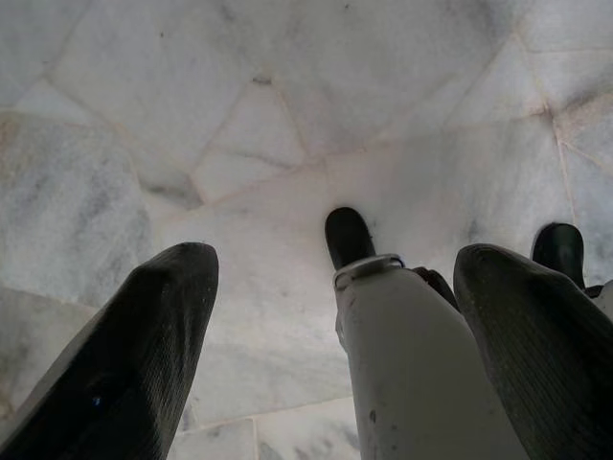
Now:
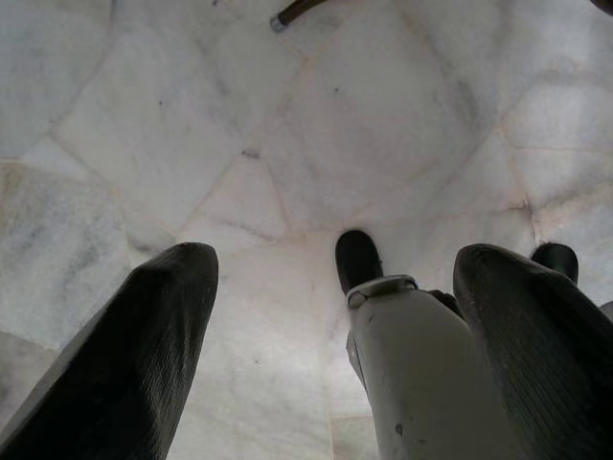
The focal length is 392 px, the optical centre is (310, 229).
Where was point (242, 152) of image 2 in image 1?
[253, 80]
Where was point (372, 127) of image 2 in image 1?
[385, 43]
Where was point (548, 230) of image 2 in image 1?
[570, 133]
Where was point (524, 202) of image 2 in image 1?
[544, 107]
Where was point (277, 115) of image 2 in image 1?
[286, 37]
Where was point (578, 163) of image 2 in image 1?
[597, 63]
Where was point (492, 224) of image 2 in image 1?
[514, 133]
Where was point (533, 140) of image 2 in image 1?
[551, 43]
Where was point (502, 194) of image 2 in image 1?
[522, 101]
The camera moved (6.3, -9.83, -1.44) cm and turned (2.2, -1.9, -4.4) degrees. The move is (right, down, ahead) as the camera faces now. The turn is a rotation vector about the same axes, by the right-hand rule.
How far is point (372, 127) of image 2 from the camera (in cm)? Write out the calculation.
In image 1: (385, 43)
Lens distortion: small
With the camera's turn undone = (385, 43) rotated by (-2.2, 1.9, 4.4) degrees = (411, 66)
Parallax in y = 66 - 127 = -61 px
Pixels from centre = 66 - 229 = -163 px
Depth = (focal length · move down - pixels from centre · move ahead) / parallax = (392 · (-9.83) - (-163) · (-1.44)) / (-61) = (-3853.36 - 234.72) / (-61) = -4088.08 / (-61) = 67.0 cm
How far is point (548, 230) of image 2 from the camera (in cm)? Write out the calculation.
In image 1: (570, 133)
Lens distortion: small
With the camera's turn undone = (570, 133) rotated by (-2.2, 1.9, 4.4) degrees = (593, 168)
Parallax in y = 168 - 230 = -62 px
Pixels from centre = 168 - 229 = -61 px
Depth = (focal length · move down - pixels from centre · move ahead) / parallax = (392 · (-9.83) - (-61) · (-1.44)) / (-62) = (-3853.36 - 87.84) / (-62) = -3941.2 / (-62) = 63.6 cm
